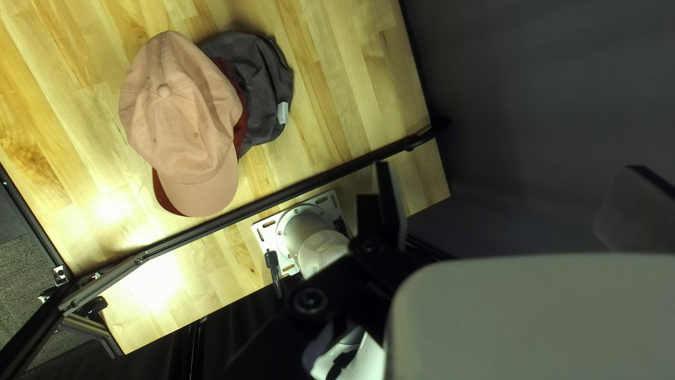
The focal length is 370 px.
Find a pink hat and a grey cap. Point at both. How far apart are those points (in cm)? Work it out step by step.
Pink hat: pixel (179, 99), depth ≈ 52.2 cm
Grey cap: pixel (249, 52), depth ≈ 61.3 cm
Difference in the image plane ≈ 12.8 cm
Depth difference = 61.3 - 52.2 = 9.1 cm
Straight-line distance = √(difference in the image plane² + depth difference²) = √(12.8² + 9.1²) = 15.7 cm
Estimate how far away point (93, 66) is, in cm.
60.0
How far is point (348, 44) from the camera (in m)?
0.723
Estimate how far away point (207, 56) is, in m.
0.546
